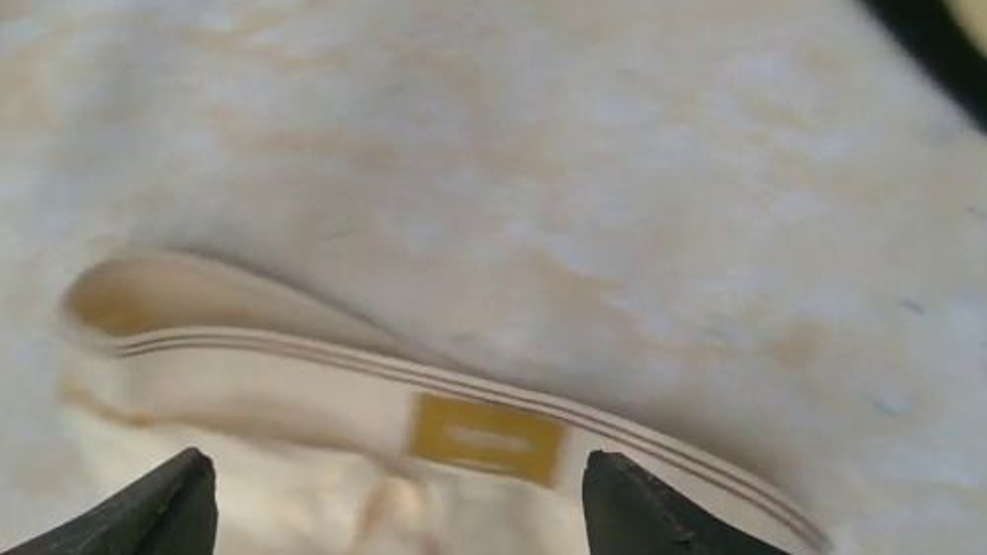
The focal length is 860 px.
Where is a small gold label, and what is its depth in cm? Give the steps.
Pixel: (492, 439)
Edges: (414, 421), (559, 454)
Span in the image = √((559 - 414)² + (454 - 421)²) = 149 px
Actual span ≈ 5.2 cm
Distance from the camera = focal length · actual span / span in the image = 860 · 5.2 / 149 = 30.0 cm
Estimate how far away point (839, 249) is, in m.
0.280
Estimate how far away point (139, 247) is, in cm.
33.7
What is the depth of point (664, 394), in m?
0.292
